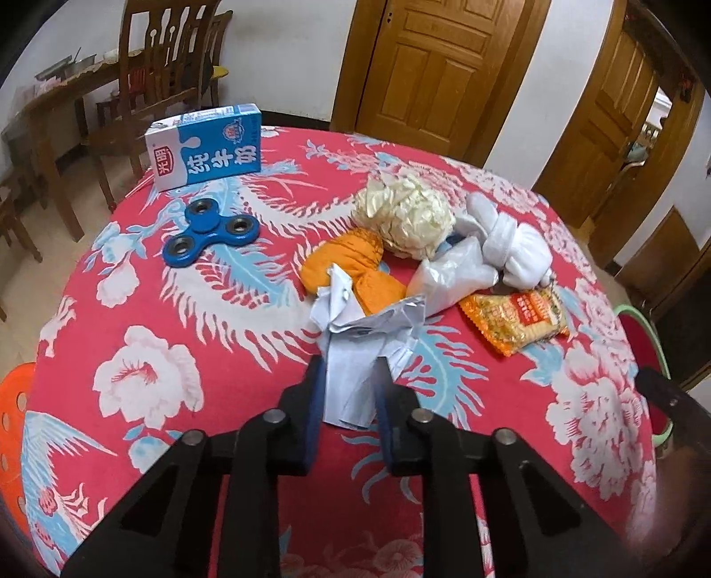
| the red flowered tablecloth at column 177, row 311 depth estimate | 13.8 cm |
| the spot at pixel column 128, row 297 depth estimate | 13.5 cm |
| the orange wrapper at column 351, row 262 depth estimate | 15.5 cm |
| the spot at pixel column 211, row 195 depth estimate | 20.6 cm |
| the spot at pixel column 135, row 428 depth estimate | 9.4 cm |
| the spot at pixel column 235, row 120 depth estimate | 18.4 cm |
